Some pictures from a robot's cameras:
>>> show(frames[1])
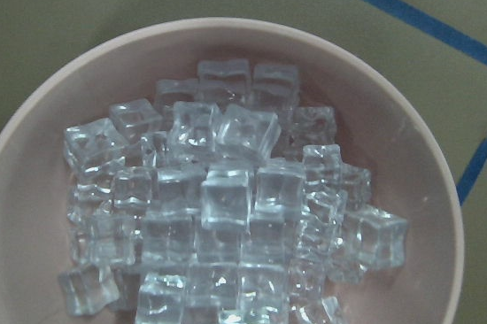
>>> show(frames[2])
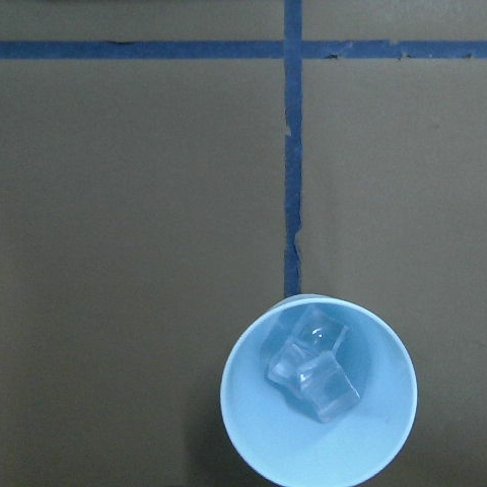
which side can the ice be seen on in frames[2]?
right
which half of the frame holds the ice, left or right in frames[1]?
left
